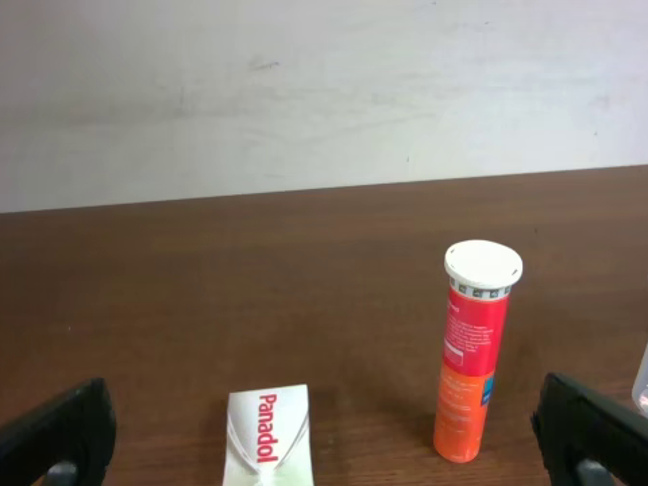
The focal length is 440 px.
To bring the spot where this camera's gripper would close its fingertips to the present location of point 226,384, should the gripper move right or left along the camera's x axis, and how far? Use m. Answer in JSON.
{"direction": "left", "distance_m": 0.072}

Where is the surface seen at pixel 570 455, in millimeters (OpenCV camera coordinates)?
(47, 41, 83)

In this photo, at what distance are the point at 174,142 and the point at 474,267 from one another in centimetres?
49.2

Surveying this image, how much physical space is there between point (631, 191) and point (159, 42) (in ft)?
2.040

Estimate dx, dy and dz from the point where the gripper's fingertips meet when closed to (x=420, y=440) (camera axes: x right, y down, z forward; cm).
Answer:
(6.0, 9.0, 17.7)

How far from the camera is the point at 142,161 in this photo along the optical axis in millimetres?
595

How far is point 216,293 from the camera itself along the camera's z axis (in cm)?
42.4

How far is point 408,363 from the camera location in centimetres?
32.9

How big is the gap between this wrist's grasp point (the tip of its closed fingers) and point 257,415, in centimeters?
18.3

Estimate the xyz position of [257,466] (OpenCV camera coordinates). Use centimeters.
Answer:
(-3.5, 11.9, 23.2)

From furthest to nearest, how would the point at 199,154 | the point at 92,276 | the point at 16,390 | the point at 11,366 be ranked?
the point at 199,154
the point at 92,276
the point at 11,366
the point at 16,390

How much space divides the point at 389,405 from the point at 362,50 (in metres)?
0.426

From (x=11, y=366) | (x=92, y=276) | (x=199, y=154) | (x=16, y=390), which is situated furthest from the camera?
(x=199, y=154)

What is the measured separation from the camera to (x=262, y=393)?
27.6 cm

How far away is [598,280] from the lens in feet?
1.320

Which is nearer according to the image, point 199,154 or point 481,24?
point 481,24

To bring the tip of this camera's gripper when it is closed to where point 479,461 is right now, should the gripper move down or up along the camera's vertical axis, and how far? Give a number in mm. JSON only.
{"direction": "down", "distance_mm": 96}

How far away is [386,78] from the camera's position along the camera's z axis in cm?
56.0

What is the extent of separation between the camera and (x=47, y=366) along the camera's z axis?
0.352 m

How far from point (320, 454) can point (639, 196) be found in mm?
521

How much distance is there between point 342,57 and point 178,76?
0.671 ft

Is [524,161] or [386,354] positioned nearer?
[386,354]

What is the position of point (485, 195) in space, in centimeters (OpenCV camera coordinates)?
(21.3, -6.3, 57.7)

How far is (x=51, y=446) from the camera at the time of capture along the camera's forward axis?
0.245 feet

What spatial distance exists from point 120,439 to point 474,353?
0.764 feet

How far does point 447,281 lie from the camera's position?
418mm

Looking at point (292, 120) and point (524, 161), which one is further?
point (524, 161)
